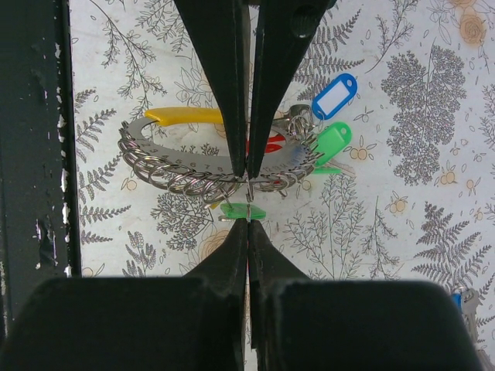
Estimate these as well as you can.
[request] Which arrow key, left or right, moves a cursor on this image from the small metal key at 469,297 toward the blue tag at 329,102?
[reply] Left
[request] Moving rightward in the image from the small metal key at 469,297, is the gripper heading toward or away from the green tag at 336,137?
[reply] Away from
